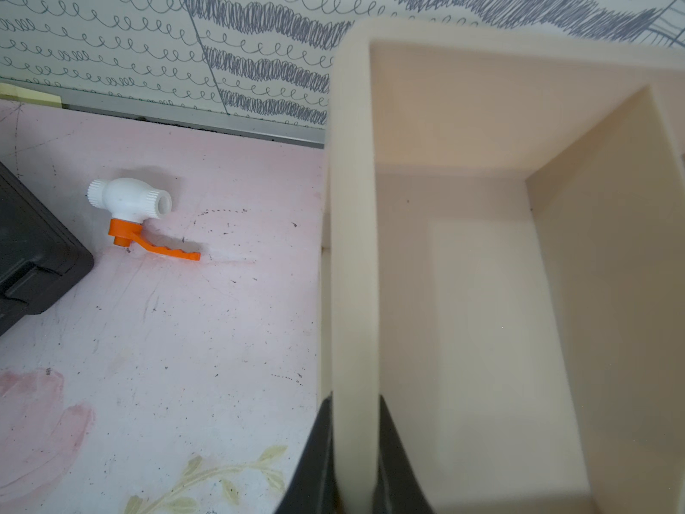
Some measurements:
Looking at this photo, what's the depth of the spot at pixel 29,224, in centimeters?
about 26.7 cm

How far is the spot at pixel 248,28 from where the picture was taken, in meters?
about 0.280 m

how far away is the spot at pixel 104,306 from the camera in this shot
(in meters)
about 0.312 m

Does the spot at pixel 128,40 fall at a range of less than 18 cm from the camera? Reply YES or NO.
NO

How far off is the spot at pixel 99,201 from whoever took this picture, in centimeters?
about 30.8 cm

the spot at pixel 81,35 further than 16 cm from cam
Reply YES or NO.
YES

